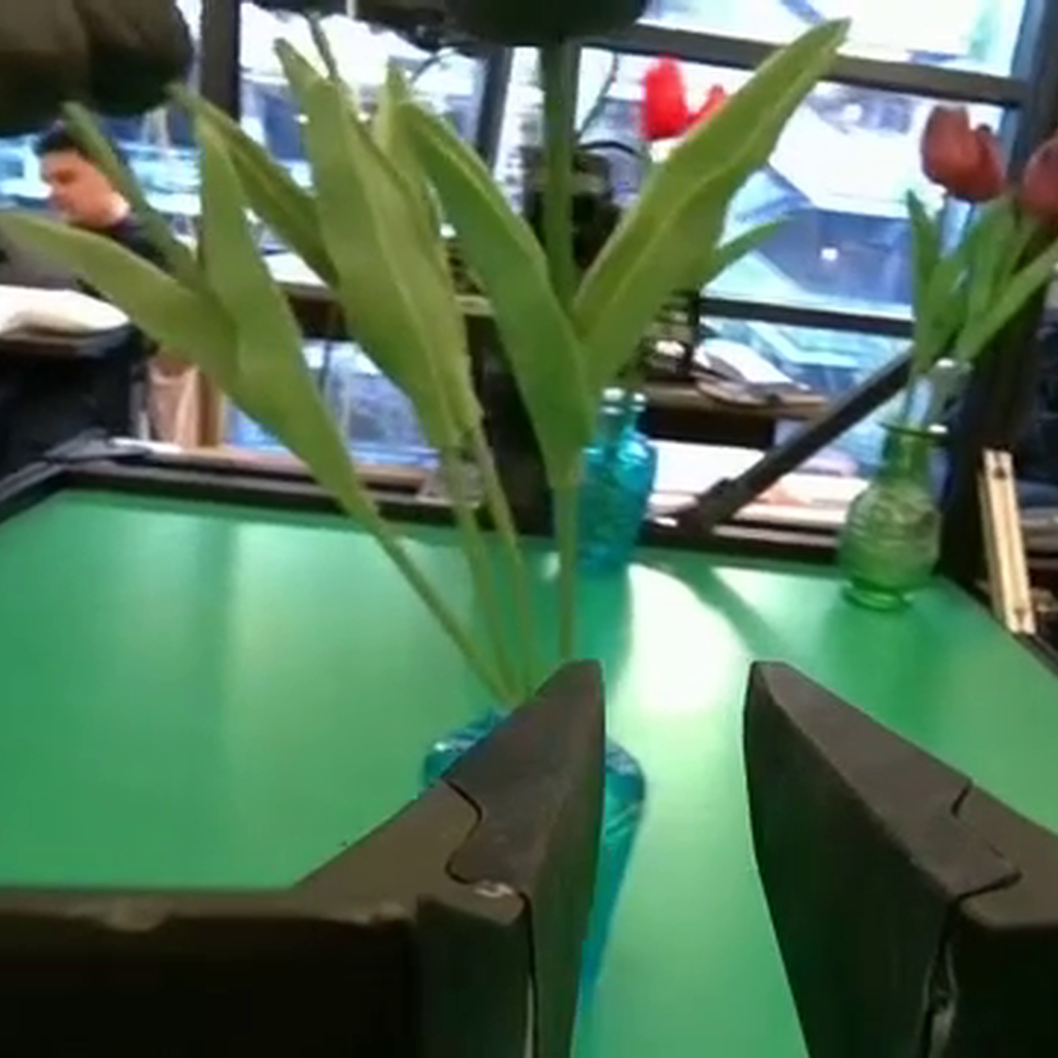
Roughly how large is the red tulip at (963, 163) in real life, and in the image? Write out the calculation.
True size ≈ 5.3 cm
Edge pixels: (963, 110), (963, 198)
Size in the image = 198 - 110 = 88 px
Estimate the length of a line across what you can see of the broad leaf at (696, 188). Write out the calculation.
True size ≈ 1.7 cm
Edge pixels: (660, 165), (727, 208)
Size in the image = √((727 - 660)² + (208 - 165)²) = 80 px
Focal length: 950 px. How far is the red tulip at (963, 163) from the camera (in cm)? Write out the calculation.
Depth = focal length · true size / size in the image = 950 · 5.3 / 88 = 57.2 cm
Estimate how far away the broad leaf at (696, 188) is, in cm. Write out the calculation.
Depth = focal length · true size / size in the image = 950 · 1.7 / 80 = 20.2 cm
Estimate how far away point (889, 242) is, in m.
3.520
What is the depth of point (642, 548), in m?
0.790
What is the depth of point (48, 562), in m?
0.615
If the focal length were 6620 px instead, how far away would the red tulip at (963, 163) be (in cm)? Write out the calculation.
Depth = focal length · true size / size in the image = 6620 · 5.3 / 88 = 398.7 cm
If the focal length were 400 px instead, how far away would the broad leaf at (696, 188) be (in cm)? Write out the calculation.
Depth = focal length · true size / size in the image = 400 · 1.7 / 80 = 8.5 cm
